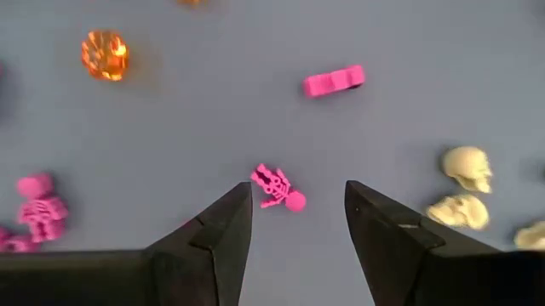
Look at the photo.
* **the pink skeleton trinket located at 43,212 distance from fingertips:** 0.127 m
